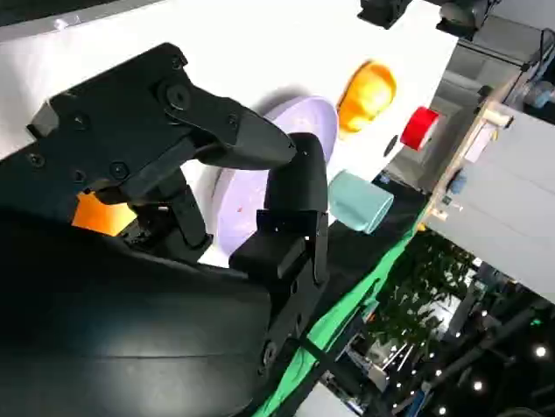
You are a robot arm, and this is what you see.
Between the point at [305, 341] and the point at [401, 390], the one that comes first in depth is the point at [305, 341].
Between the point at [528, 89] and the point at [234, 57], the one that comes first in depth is the point at [234, 57].
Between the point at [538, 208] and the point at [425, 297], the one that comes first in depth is the point at [538, 208].
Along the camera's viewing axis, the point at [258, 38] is 0.26 metres out.
